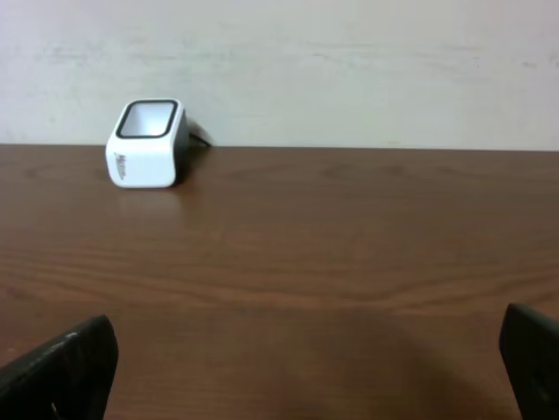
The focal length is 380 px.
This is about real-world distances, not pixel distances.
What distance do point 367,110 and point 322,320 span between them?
0.363 metres

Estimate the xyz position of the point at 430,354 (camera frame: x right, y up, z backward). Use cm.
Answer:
(11.2, -10.6, -27.2)

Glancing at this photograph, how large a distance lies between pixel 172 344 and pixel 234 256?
11.1 centimetres

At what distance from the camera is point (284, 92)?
56.4cm

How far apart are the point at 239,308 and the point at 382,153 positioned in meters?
0.360

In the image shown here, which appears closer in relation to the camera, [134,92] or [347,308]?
[347,308]

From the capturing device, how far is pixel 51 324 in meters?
0.318

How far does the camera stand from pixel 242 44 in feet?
1.759

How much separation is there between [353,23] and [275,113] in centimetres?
16.8

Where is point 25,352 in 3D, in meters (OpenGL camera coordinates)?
(-0.192, -0.108, -0.295)

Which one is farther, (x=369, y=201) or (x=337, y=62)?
(x=337, y=62)

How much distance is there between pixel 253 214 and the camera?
44.5cm

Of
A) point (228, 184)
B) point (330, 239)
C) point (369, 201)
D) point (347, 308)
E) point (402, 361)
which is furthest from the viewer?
point (228, 184)

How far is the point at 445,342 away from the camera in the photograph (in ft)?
0.920

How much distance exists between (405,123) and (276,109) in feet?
0.649

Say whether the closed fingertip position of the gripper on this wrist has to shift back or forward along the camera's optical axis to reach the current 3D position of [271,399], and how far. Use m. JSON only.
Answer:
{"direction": "forward", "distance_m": 0.157}

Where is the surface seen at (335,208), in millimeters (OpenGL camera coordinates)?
(68, 2, -450)

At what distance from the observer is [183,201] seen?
479 mm

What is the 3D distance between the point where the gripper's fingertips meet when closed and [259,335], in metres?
0.213

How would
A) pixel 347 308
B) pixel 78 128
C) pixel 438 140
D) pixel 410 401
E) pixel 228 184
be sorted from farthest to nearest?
pixel 78 128
pixel 438 140
pixel 228 184
pixel 347 308
pixel 410 401

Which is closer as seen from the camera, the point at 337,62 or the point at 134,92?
the point at 337,62

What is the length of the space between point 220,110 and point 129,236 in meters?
0.261

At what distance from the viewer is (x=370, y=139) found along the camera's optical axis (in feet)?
1.916

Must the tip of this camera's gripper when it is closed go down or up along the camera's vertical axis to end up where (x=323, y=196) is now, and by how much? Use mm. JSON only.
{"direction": "up", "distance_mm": 51}

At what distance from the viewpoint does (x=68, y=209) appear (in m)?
0.474

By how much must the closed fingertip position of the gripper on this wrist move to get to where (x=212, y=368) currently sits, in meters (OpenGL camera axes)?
(-0.053, -0.079, -0.180)

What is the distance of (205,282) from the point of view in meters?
0.352
